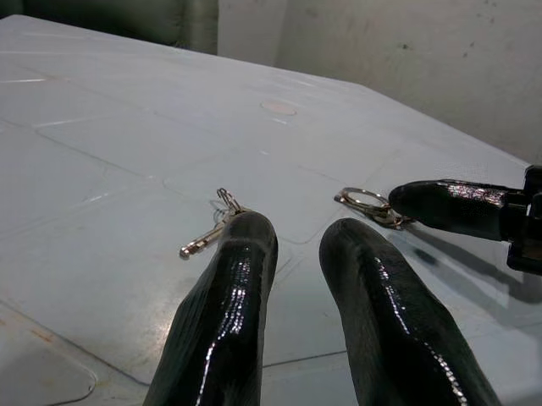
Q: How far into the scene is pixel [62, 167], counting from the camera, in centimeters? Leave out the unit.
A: 20.7
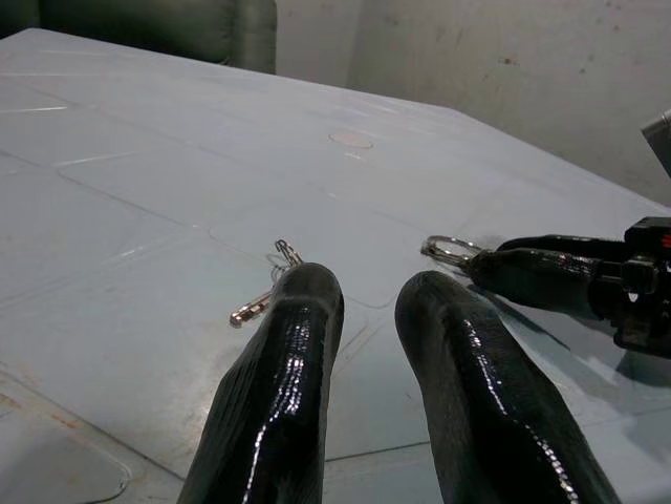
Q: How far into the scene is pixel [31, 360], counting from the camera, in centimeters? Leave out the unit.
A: 13.2
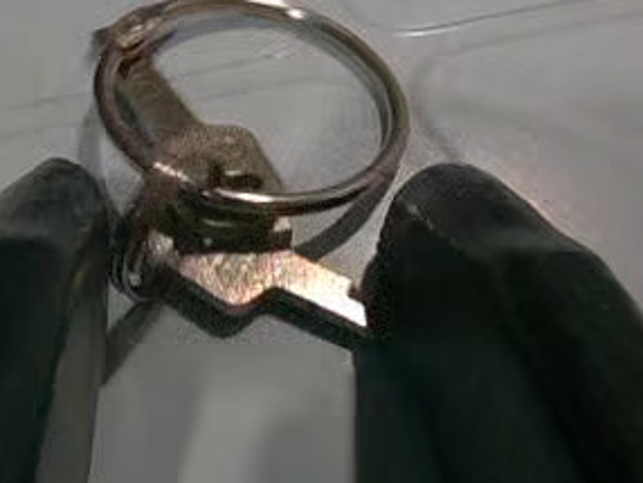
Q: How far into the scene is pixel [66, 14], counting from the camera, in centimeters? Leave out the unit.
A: 12.7
